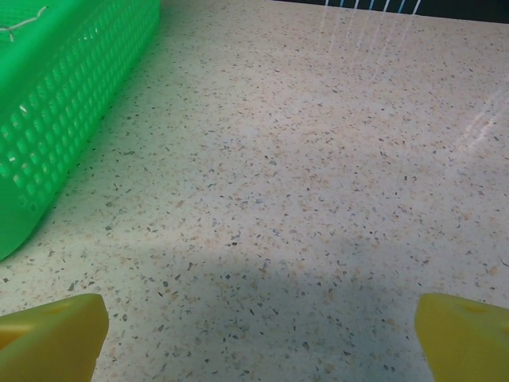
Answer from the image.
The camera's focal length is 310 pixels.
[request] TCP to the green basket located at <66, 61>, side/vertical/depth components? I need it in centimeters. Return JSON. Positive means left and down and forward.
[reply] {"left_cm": 10.9, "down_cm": -6.2, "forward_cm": 12.0}
